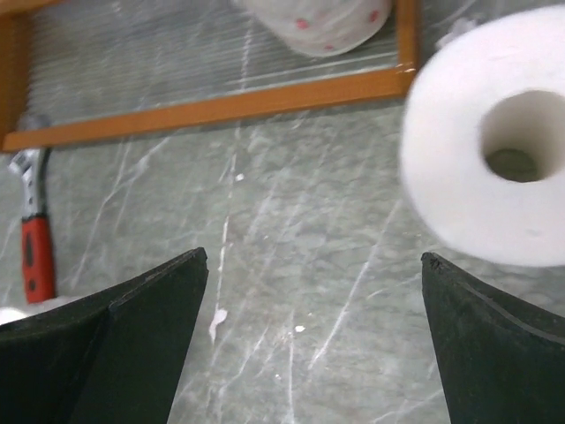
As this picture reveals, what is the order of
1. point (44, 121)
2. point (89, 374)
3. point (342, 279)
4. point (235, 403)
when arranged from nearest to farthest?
point (89, 374)
point (342, 279)
point (235, 403)
point (44, 121)

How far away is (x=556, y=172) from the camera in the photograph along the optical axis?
146 millimetres

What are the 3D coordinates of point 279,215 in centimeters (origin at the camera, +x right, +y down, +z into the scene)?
(-0.2, 0.3, 33.3)

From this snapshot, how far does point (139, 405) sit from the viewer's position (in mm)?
103

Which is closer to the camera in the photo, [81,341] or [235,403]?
[81,341]

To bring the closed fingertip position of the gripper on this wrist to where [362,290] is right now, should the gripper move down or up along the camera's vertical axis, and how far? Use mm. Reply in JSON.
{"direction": "down", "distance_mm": 43}

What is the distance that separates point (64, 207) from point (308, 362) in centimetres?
33.6

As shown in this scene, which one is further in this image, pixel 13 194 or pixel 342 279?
pixel 13 194

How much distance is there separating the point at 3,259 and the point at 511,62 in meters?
0.585

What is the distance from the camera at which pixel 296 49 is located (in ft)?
1.000

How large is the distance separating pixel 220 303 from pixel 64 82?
0.332 metres

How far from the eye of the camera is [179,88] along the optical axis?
393 mm

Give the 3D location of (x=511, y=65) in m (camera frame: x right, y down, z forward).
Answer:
(0.097, -0.062, 0.151)

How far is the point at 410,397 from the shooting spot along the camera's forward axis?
0.890 feet

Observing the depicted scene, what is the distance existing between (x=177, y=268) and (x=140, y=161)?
317mm

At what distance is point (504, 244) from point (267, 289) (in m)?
0.219

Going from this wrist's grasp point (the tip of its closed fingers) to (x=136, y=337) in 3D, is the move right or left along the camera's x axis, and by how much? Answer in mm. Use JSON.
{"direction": "left", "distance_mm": 48}

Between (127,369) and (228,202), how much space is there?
26.6 cm

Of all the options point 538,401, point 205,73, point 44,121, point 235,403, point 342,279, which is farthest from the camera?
point 44,121

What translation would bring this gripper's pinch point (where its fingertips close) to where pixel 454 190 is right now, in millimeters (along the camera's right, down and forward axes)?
(64, -27, 11)

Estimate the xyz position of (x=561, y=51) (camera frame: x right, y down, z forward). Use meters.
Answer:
(0.113, -0.065, 0.142)

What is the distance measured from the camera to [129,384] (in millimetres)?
97

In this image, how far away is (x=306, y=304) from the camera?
1.035 feet

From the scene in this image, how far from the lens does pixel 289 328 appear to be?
32.2 centimetres

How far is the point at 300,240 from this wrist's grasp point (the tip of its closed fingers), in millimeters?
173

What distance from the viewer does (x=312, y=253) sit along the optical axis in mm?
316
